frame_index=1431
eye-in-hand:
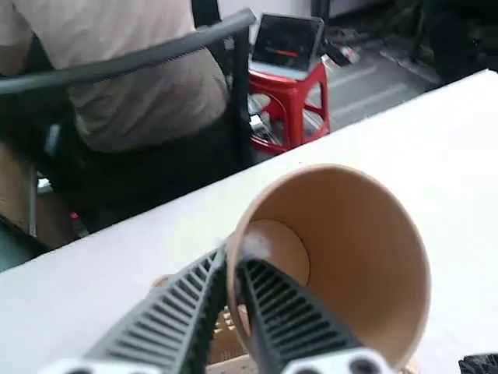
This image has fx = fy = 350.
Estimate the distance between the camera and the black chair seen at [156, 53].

52.2 cm.

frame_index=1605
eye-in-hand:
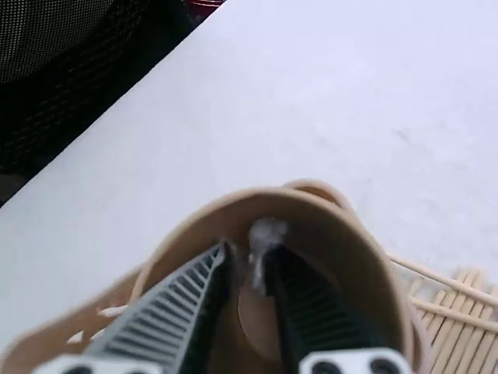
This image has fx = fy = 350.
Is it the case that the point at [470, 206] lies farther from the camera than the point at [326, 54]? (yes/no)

No.

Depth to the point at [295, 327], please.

9.0 cm.

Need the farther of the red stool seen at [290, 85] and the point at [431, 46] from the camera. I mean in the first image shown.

The point at [431, 46].

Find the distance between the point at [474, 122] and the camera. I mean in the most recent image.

26.4 cm.

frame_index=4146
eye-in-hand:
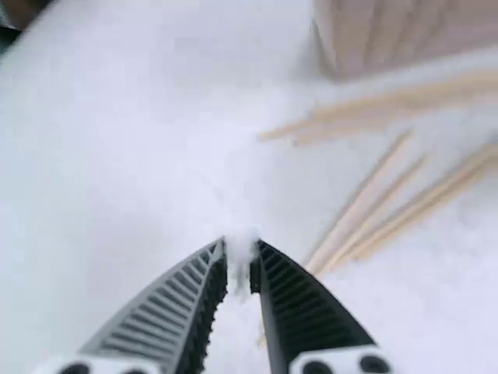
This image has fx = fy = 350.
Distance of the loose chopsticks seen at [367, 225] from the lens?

25.4 cm.

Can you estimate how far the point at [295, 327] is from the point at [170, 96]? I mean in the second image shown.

29.8 cm.

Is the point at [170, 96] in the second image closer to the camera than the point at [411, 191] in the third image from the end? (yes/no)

Yes.

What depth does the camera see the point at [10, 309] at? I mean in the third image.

35.3 cm.

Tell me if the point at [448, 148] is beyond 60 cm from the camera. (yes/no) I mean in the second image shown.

No.

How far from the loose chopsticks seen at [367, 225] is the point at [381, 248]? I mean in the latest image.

1.9 cm.

